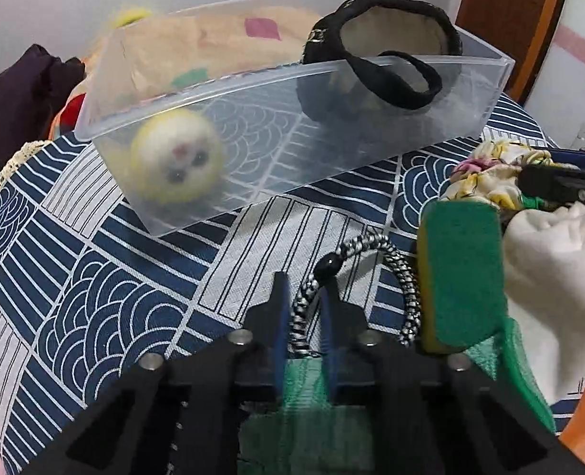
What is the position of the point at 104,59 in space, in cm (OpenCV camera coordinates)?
(-10.8, -9.5, 11.6)

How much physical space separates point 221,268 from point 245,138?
0.060 m

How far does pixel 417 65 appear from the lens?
10.1 cm

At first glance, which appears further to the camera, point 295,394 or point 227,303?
point 227,303

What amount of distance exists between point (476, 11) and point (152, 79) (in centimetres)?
231.1

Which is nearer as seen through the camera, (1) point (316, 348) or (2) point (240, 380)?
(2) point (240, 380)

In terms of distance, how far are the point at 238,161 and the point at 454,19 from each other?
8.107 feet

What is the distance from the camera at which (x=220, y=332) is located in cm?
11.9

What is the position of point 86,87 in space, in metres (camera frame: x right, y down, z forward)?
(-0.404, -0.272, 0.405)

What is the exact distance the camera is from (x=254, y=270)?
5.27 inches

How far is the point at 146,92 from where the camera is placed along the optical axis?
0.682ft

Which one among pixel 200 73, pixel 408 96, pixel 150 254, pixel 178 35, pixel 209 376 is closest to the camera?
pixel 209 376

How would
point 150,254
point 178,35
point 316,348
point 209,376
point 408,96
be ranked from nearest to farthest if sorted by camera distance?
point 209,376 → point 408,96 → point 316,348 → point 150,254 → point 178,35

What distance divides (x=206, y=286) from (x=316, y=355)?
2.26 inches

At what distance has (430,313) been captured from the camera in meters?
0.099

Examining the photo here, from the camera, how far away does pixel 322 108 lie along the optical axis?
0.379ft

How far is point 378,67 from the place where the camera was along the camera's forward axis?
9.2 centimetres

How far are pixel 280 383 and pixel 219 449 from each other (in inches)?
1.11

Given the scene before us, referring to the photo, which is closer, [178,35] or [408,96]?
[408,96]

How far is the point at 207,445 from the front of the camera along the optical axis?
46 mm

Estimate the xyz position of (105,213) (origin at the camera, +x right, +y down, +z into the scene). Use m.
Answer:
(-0.110, -0.011, 0.147)

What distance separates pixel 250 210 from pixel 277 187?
19 mm

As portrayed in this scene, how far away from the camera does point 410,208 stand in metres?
0.154
